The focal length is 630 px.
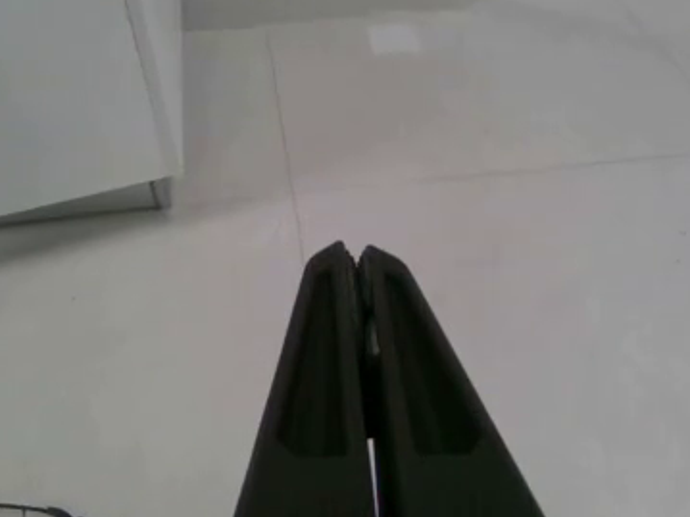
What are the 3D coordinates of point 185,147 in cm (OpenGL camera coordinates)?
(-26.2, 18.1, -103.2)

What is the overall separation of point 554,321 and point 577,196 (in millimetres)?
240

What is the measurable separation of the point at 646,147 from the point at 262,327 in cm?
67.7

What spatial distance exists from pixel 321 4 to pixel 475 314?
770 mm

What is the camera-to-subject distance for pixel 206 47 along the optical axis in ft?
4.018

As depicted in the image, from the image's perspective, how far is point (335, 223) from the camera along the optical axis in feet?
3.009

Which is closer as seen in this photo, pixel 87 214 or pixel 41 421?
pixel 41 421

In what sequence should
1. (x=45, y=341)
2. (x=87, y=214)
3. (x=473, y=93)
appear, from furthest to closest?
(x=473, y=93)
(x=87, y=214)
(x=45, y=341)

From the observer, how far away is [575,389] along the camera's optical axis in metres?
0.741

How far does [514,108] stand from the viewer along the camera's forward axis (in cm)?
109.4

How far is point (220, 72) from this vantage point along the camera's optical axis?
3.842 ft

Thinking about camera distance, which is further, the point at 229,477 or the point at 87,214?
the point at 87,214

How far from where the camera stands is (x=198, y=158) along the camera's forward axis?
1013 millimetres

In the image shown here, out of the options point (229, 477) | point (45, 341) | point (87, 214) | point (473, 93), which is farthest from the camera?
point (473, 93)

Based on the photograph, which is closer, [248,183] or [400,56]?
[248,183]

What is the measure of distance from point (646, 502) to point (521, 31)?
36.08 inches

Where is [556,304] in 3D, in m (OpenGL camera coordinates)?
(0.271, -0.061, -0.821)

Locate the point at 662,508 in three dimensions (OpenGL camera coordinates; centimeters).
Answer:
(32.5, -25.7, -65.0)

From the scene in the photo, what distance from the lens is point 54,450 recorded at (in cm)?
68.2

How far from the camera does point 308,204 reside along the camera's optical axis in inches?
37.16

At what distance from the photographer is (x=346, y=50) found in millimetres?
1213

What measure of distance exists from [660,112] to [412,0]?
20.71 inches

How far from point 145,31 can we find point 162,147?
0.152 metres
